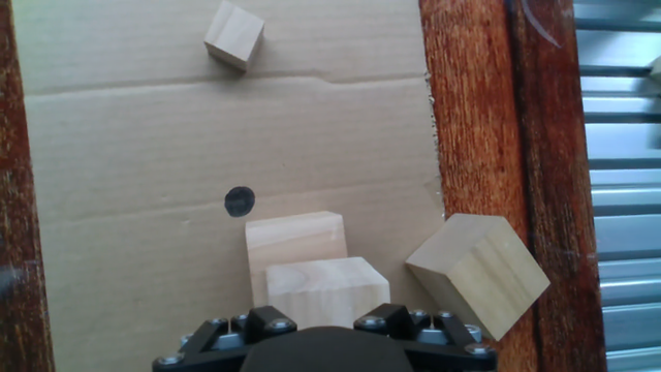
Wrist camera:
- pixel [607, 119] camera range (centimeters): 40.2
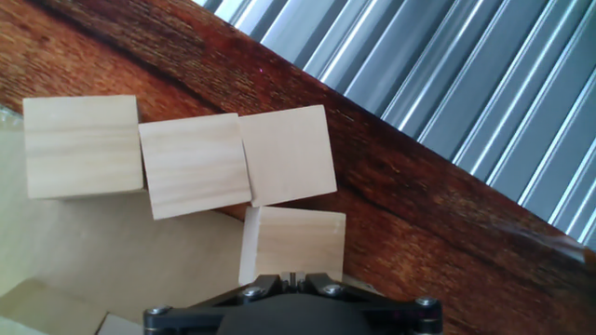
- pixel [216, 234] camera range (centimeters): 32.0
